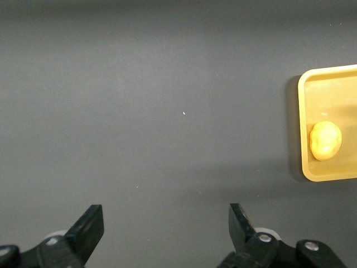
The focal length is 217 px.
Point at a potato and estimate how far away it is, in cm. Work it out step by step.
Pixel: (326, 141)
Opposite edges: (325, 120), (325, 160)
Apparent size = 160 - 120 = 40 px
Actual size ≈ 8.8 cm
Depth = focal length × actual size / apparent size = 217 × 8.8 / 40 = 47.7 cm
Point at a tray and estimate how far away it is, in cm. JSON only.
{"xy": [323, 84], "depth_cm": 51.6}
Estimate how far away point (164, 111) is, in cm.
53.2
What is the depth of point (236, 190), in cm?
54.8
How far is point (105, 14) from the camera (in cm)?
51.3
